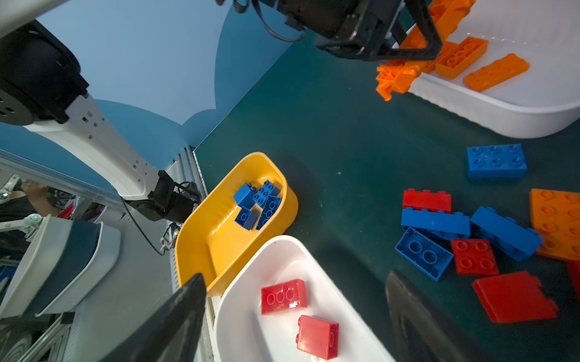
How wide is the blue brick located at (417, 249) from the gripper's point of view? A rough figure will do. 3 cm
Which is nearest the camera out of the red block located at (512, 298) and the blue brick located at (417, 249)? the red block
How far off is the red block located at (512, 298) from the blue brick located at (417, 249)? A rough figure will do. 8 cm
